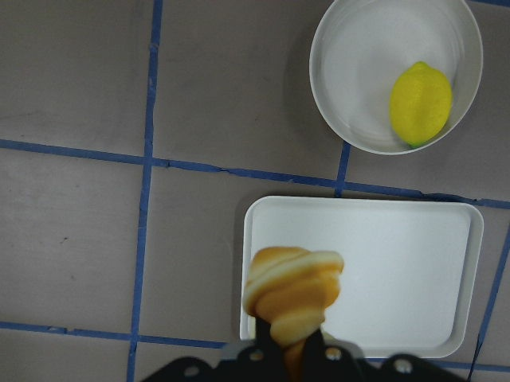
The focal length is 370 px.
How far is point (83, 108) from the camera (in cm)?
43.0
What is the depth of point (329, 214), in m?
0.466
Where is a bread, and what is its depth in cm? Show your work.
Location: (292, 282)
Endpoints: (245, 284), (323, 320)
Apparent size = √((323 − 245)² + (320 − 284)²) = 86 px
True size ≈ 3.0 cm
Depth = focal length × true size ÷ apparent size = 370 × 3.0 ÷ 86 = 12.9 cm
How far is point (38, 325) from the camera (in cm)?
48.3
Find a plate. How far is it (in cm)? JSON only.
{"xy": [409, 254], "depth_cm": 48.2}
